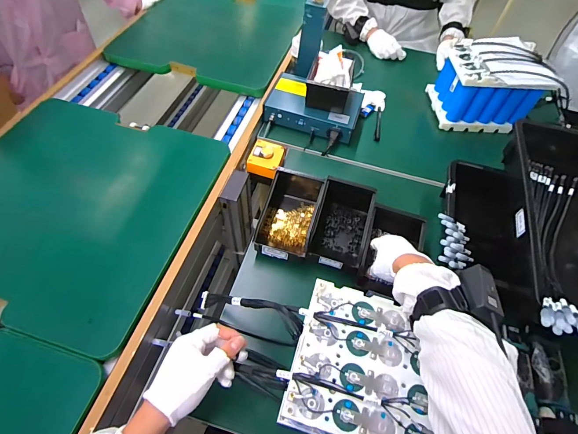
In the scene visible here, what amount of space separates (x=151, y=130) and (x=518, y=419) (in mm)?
807

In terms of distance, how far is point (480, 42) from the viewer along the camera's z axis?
84.9 centimetres

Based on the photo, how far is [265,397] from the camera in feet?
1.690

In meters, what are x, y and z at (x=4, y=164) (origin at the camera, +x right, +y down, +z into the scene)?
(-0.589, -0.109, 0.691)

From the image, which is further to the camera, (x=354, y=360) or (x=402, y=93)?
(x=402, y=93)

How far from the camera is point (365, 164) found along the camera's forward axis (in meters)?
0.801

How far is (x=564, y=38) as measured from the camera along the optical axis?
4.014 ft

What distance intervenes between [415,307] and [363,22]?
100.2 centimetres

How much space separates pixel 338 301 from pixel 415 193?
1.357 ft

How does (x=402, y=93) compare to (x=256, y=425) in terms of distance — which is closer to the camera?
(x=256, y=425)

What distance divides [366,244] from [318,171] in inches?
10.37

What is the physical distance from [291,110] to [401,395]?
2.116 feet

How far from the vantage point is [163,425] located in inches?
14.69

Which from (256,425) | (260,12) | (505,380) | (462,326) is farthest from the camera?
(260,12)

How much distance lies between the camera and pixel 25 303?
1.948ft

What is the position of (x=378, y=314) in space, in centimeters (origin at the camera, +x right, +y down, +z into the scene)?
(12.4, 13.3, 46.0)

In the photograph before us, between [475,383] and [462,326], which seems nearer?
[475,383]

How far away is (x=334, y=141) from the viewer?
80.8 cm

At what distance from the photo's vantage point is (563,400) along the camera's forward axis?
1.683ft

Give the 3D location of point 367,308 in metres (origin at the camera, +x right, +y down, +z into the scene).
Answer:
(0.110, 0.127, 0.465)

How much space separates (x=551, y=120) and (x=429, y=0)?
584mm

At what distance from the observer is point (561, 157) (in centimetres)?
72.8

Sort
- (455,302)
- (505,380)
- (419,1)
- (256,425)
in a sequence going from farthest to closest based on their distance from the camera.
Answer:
1. (419,1)
2. (256,425)
3. (455,302)
4. (505,380)
